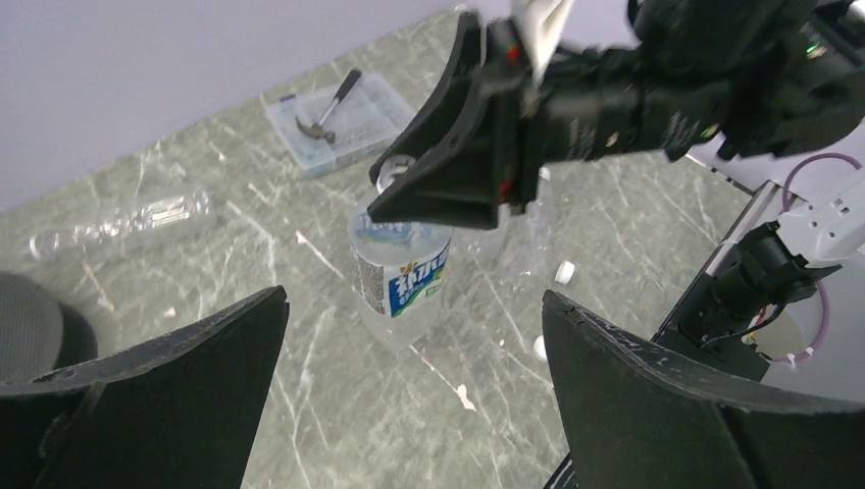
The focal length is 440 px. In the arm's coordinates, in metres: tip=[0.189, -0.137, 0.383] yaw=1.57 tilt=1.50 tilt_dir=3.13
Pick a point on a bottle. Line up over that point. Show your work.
Bottle: pixel (401, 250)
Spot straight below the gripper: (390, 470)
Gap right in the image ≈ -0.003 m
Gap up in the image ≈ 0.101 m
Image right, in the arm's axes = (cos(yaw), sin(yaw)) = (cos(1.57), sin(1.57)) = (0.001, 1.000)
Image up, in the arm's axes = (-sin(yaw), cos(yaw)) = (-1.000, 0.001)
Move = gap right * image right + gap up * image up = -0.003 * (0.001, 1.000) + 0.101 * (-1.000, 0.001) = (-0.101, -0.003) m
Goal = tip + move = (0.189, -0.137) + (-0.101, -0.003) = (0.088, -0.140) m
Distance to move = sqrt((-0.101)^2 + (-0.003)^2) = 0.101 m
Lined up already (within 0.02 m)? 0.101 >= 0.02, so no
